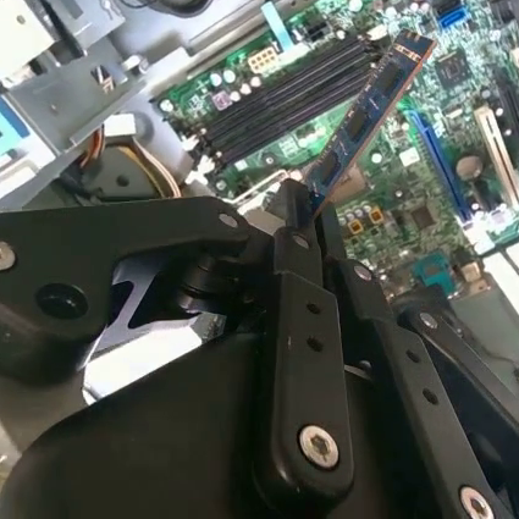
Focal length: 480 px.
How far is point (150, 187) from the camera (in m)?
0.392
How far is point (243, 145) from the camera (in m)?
0.361
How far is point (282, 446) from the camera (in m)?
0.060
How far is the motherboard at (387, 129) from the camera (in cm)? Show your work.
Real span ≈ 24.6 cm
Edge pixels: (310, 5), (480, 276)
Span in pixels = sqrt((480 - 310)^2 + (276 - 5)^2) = 320 px
Distance from the camera = focal length * real span / span in pixels = 480 * 24.6 / 320 = 36.9 cm
